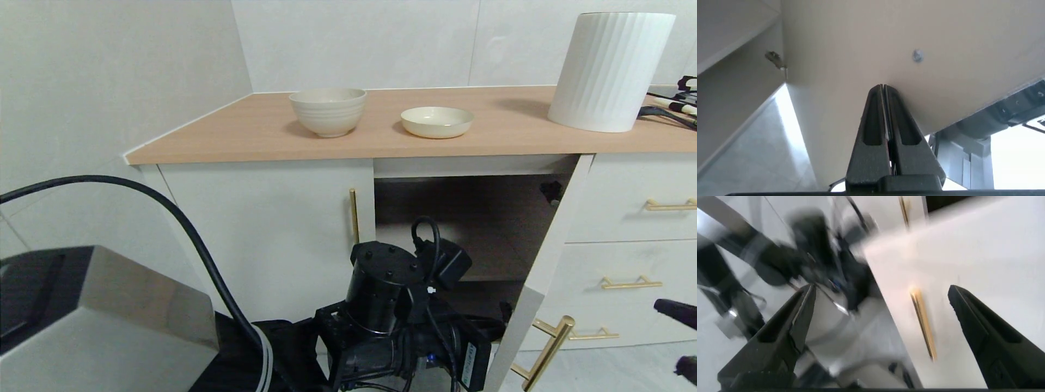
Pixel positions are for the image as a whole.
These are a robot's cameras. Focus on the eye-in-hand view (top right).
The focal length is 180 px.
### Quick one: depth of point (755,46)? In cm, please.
Looks like 61.6 cm.

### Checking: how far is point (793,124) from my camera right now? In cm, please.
I'd say 76.7 cm.

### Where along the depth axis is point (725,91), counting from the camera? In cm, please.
About 60.0 cm from the camera.

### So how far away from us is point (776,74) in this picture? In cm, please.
70.7 cm, roughly.

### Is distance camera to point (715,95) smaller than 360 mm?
Nope.

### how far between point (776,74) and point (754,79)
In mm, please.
I get 78 mm.

